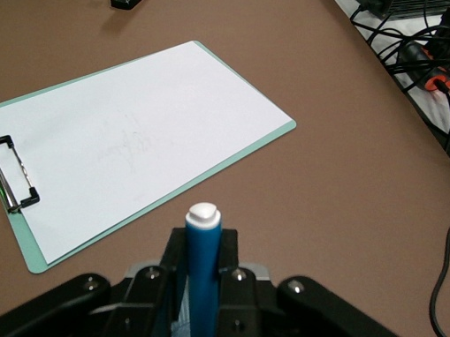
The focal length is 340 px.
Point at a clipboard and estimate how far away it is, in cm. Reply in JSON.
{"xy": [189, 96], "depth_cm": 43.6}
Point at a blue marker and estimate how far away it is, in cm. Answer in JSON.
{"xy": [203, 227], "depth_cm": 14.1}
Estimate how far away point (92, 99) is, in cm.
41.6
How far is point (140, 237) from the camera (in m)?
0.300
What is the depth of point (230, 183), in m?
0.350
